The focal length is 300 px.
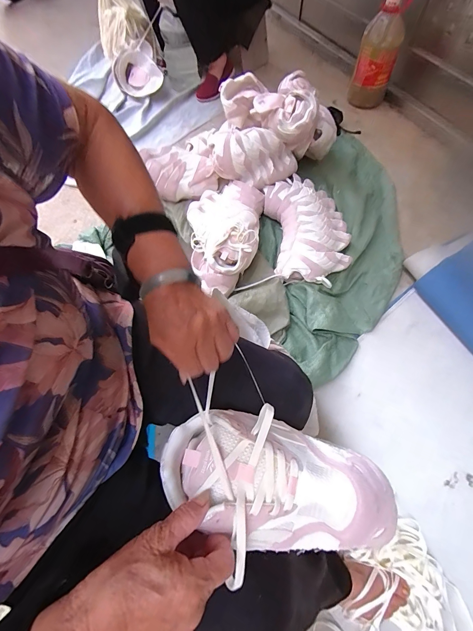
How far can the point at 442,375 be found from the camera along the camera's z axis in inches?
30.28

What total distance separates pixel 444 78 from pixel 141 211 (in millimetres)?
1535

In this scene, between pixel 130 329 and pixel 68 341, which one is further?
pixel 130 329

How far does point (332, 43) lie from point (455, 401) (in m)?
1.80

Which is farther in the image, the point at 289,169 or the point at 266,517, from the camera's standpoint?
the point at 289,169

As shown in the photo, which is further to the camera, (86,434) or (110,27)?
(110,27)

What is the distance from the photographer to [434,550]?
1.970 ft

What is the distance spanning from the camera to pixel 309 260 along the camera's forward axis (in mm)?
813

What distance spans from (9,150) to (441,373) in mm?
930

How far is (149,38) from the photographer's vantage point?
1.41m

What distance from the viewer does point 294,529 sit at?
296 millimetres

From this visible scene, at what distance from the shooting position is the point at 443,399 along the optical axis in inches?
29.31

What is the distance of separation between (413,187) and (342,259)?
0.55 metres

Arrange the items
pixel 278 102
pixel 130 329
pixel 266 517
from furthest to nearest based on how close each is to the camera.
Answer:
pixel 278 102
pixel 130 329
pixel 266 517

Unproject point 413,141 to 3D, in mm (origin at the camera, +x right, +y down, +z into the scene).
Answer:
(700, -685, 1178)

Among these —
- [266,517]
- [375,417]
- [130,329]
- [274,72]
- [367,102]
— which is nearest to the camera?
[266,517]

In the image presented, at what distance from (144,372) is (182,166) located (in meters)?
0.80

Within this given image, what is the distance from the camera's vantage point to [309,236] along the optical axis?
862 millimetres

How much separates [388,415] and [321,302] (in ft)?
1.07

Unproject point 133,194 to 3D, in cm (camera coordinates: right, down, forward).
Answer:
(-10.6, -12.5, 30.9)

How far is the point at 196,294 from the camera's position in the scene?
306mm

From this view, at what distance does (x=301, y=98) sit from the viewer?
89.3 centimetres

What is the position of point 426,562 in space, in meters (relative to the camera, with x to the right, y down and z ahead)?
(0.376, 0.488, 0.590)
